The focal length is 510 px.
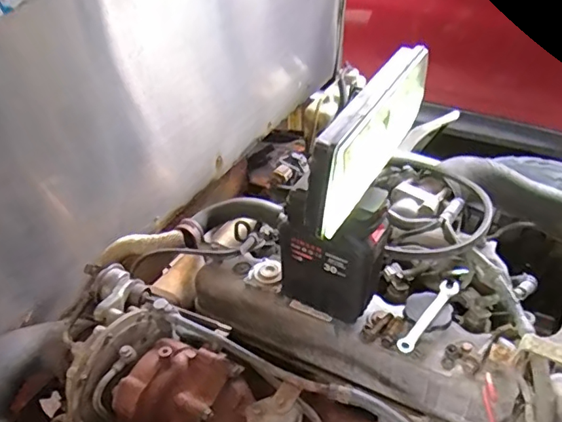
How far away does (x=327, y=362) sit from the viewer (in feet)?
2.222

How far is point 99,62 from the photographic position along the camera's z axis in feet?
2.323

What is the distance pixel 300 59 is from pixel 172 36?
0.563 metres

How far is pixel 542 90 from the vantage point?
2.154 meters

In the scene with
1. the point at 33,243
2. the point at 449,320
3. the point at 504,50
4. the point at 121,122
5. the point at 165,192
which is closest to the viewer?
the point at 449,320

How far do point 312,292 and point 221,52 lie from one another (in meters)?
0.517

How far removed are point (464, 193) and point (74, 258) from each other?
0.645 metres

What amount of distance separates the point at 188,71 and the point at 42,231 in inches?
13.96

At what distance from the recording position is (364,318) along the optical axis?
648mm

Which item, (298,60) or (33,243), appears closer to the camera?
(33,243)

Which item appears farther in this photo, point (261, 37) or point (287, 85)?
point (287, 85)

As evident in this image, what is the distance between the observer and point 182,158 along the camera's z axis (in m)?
0.927

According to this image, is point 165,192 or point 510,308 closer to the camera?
point 510,308

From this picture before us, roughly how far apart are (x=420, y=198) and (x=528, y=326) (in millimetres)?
283

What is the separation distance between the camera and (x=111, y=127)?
0.763 meters

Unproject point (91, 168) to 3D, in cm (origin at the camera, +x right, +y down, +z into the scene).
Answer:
(-27.9, -6.3, 75.7)

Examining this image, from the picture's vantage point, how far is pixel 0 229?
0.646 metres

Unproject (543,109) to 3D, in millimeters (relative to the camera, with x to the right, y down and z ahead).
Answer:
(1097, -423, 2151)

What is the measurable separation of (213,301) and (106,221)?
23.3 cm

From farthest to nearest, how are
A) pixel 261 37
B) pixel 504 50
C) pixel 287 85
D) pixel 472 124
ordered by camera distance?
pixel 504 50, pixel 472 124, pixel 287 85, pixel 261 37

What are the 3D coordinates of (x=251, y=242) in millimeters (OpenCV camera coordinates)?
(-42, 45, 736)

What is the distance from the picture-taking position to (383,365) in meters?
0.624

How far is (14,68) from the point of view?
23.61 inches
